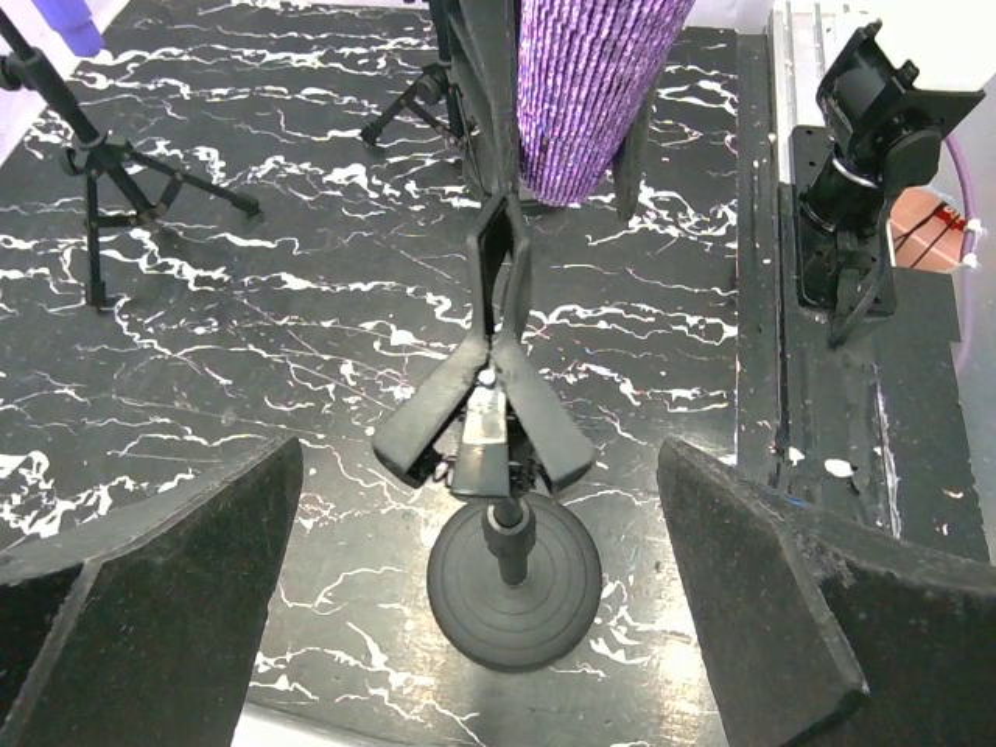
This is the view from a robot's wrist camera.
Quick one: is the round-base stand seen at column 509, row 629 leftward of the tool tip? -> no
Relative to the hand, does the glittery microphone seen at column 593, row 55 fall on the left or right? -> right
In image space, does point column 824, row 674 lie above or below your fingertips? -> below
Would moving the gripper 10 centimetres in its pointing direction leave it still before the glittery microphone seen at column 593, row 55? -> no
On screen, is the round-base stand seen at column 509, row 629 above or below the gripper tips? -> below
